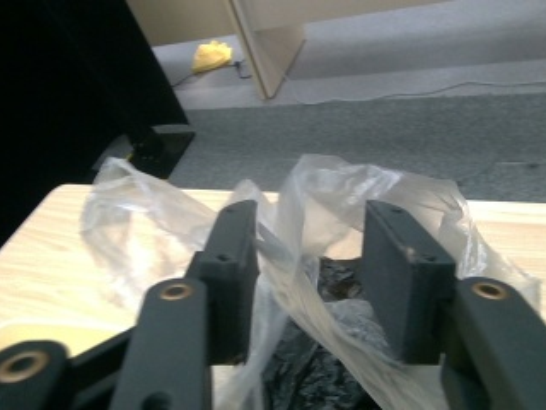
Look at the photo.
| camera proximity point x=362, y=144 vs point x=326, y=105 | Point x=362, y=144. |
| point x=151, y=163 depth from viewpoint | 1.62 metres. |
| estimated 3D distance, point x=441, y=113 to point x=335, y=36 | 0.88 metres. |
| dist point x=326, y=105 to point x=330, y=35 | 0.64 metres. |
